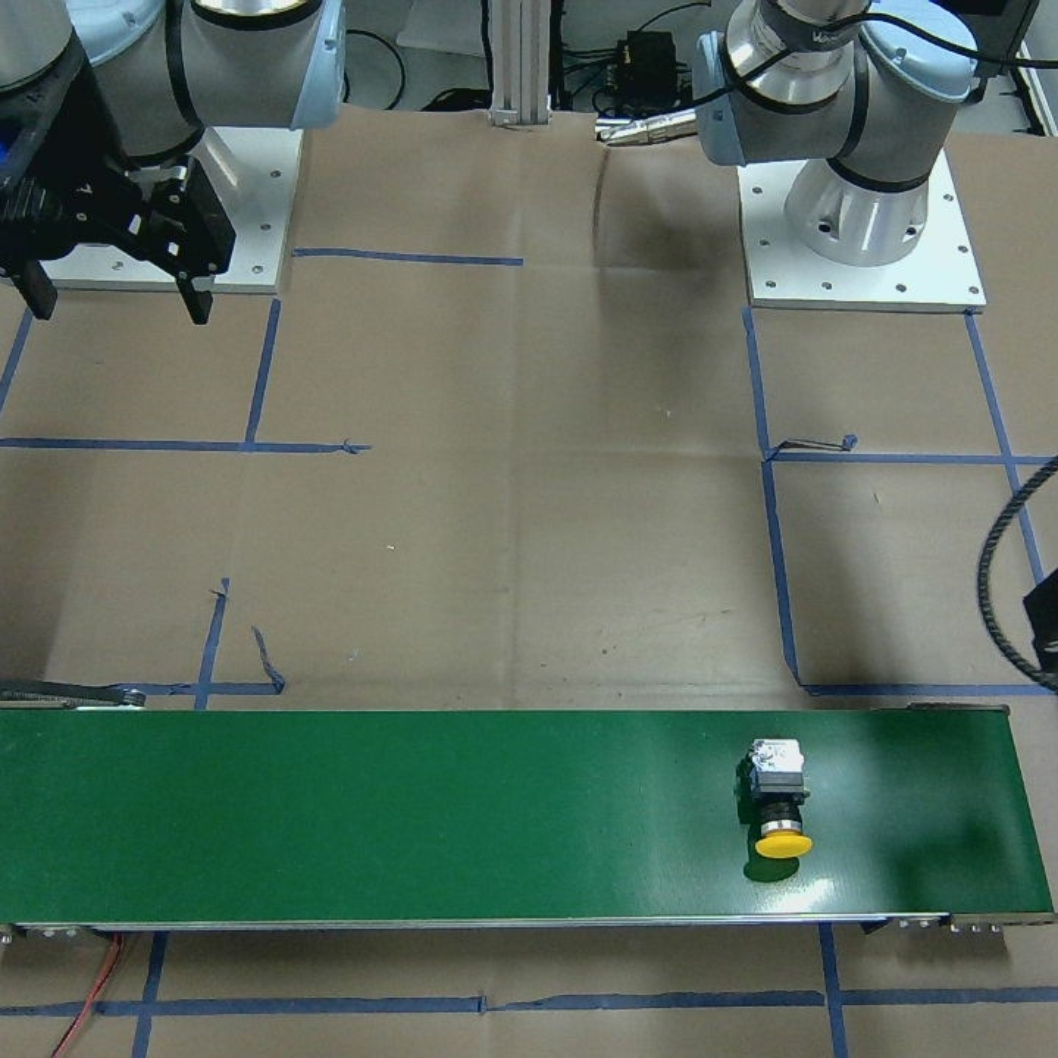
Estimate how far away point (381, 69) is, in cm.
229.5
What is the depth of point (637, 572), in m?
0.915
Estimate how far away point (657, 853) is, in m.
0.726
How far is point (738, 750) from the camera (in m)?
0.767
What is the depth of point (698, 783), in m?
0.755
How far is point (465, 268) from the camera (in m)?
1.088
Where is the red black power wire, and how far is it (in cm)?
(105, 979), 72.6 cm
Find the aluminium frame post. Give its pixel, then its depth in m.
(520, 30), 1.089 m
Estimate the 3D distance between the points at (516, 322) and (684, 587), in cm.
34.0
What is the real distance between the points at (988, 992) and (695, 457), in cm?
50.9
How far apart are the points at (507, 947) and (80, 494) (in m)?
0.558
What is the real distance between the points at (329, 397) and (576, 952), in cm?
55.9
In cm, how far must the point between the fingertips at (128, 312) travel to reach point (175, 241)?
6.6
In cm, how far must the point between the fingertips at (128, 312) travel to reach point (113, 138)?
13.1
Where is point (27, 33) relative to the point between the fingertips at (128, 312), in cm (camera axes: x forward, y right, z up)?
-17.6, 3.7, 7.9
